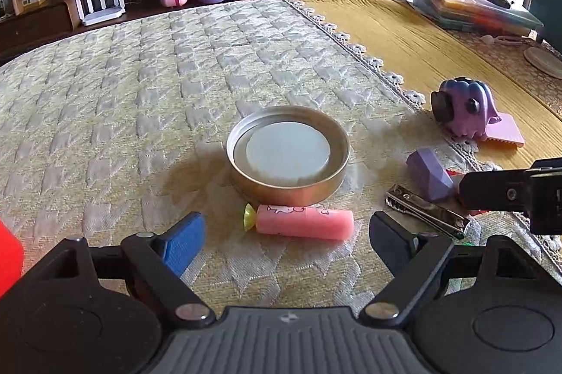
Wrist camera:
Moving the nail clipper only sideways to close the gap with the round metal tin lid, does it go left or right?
left
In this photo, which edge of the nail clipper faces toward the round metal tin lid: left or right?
left
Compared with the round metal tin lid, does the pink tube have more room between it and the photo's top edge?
yes
